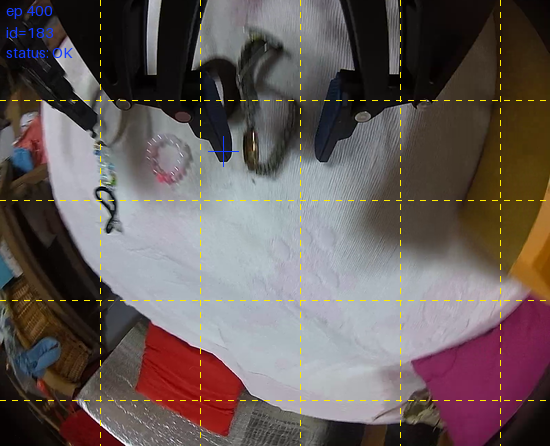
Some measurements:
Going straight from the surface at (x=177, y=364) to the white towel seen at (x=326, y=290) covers 66.9 cm.
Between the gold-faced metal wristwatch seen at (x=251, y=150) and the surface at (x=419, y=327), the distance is 25.8 cm.
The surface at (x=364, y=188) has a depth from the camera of 12.6 cm.
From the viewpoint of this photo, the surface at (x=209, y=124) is 8.5 cm away.
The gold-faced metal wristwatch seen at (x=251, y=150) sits 13.6 cm from the camera.
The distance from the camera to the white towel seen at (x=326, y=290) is 18.0 cm.
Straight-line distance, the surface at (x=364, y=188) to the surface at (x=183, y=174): 14.2 cm.
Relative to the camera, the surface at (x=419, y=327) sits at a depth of 17.4 cm.
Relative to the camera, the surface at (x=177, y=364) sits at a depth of 51.0 cm.
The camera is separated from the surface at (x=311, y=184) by 13.8 cm.
